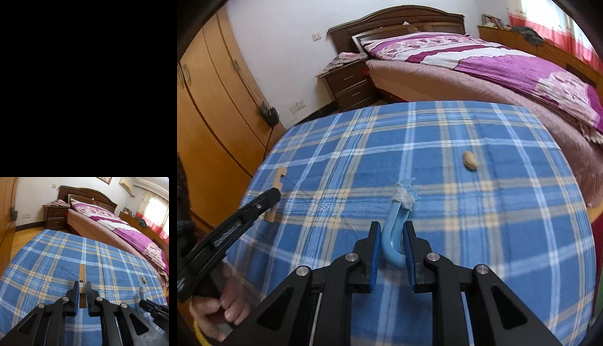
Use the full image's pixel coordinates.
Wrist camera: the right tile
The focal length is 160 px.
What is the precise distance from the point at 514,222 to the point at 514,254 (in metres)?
0.030

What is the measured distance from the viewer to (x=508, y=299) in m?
0.041

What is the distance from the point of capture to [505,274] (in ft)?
0.304

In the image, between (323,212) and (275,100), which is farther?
(275,100)

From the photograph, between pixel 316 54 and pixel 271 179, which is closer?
pixel 271 179

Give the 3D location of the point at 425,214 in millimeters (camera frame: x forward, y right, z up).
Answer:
(145, 32, -27)

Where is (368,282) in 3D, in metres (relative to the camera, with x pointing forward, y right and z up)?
(0.064, -0.010, -0.043)

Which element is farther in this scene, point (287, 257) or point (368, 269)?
point (287, 257)

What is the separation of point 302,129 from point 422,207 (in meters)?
0.330

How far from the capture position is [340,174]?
0.202 meters

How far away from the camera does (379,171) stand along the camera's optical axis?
18.9 cm

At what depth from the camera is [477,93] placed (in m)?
0.534

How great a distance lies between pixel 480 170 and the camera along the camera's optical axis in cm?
15.8

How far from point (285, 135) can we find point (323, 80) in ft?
4.445

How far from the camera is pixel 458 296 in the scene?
0.158 feet

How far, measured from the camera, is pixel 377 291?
112 millimetres

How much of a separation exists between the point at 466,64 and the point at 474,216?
833 mm
